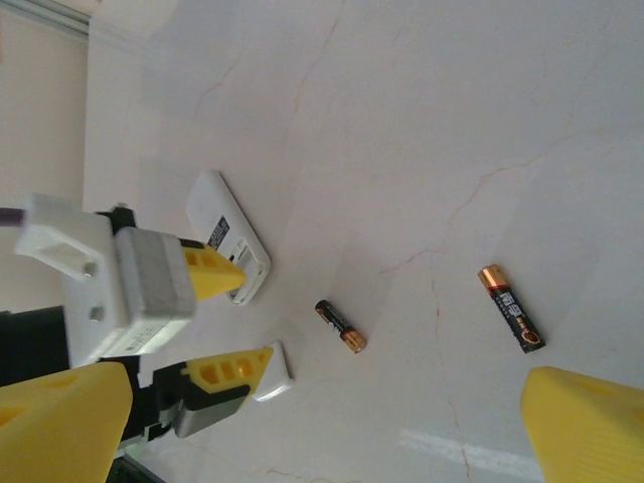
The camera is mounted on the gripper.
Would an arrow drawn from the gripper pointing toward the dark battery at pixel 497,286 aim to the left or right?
right
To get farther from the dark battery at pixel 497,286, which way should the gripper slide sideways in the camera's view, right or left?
left
